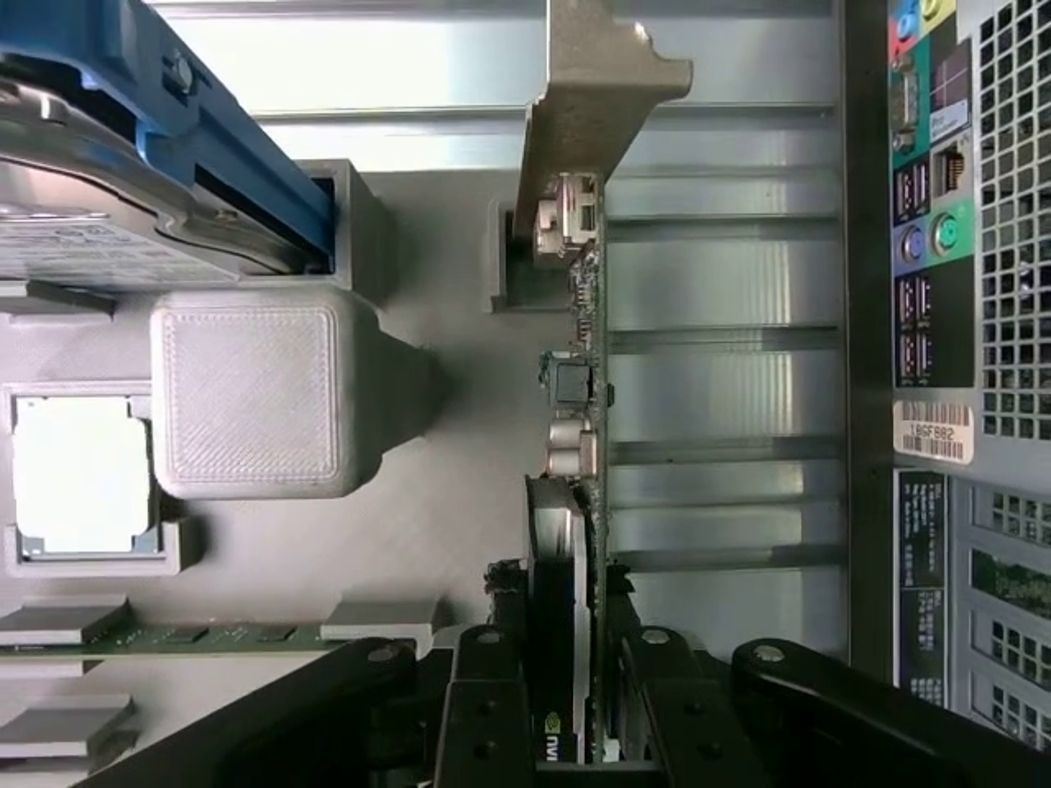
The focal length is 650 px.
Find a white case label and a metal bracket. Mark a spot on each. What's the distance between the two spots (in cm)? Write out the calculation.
White case label: at (936, 430), depth: about 19.5 cm
Metal bracket: at (608, 77), depth: about 9.8 cm
Offset in the image plane: about 12.7 cm
Depth offset = 19.5 - 9.8 = 9.7 cm
Straight-line distance = sqrt(offset in the image plane^2 + depth offset^2) = sqrt(12.7^2 + 9.7^2) = 16.0 cm
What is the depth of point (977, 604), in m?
0.207
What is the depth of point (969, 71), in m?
0.177
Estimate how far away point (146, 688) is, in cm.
22.6
